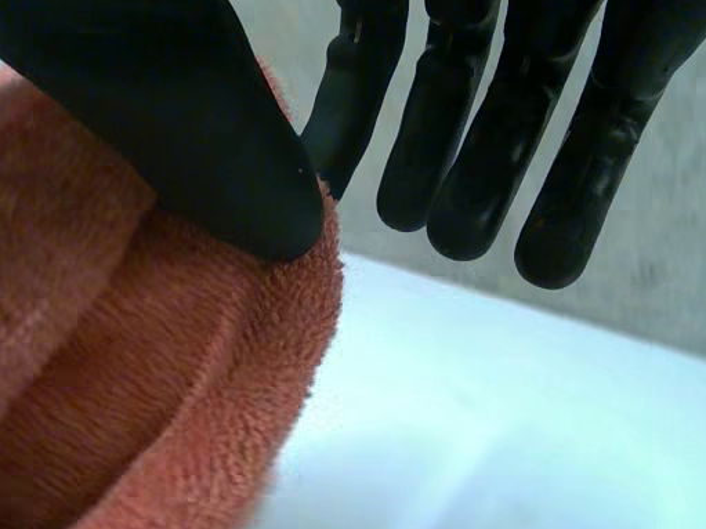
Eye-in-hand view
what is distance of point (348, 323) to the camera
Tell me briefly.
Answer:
Looks like 55.4 cm.
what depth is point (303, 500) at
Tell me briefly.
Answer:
Roughly 32.0 cm.
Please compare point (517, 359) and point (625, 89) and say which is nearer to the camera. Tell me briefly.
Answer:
Point (625, 89) is in front.
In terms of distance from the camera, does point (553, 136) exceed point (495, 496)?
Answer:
yes
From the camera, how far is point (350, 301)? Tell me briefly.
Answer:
Close to 61.0 cm.
